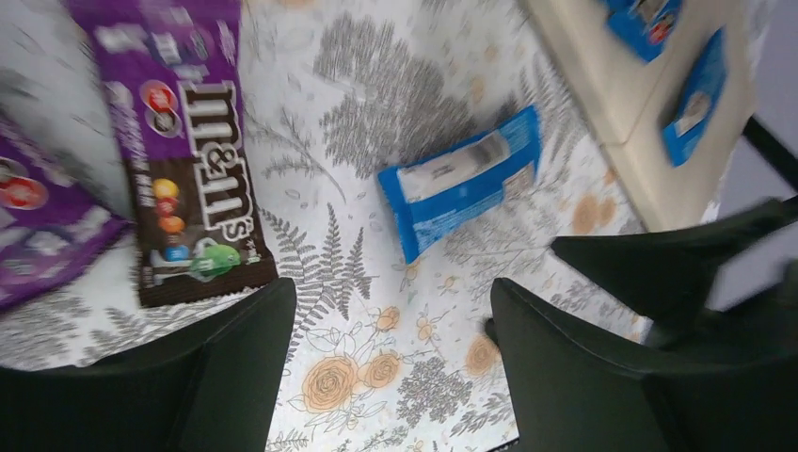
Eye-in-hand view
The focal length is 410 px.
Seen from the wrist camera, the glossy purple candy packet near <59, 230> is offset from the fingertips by 13.1 centimeters to the left.
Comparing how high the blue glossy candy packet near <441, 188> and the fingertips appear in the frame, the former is higher.
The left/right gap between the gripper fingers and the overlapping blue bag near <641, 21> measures 18.8 centimeters to the right.
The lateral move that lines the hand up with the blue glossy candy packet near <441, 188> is 2.8 centimeters to the right.
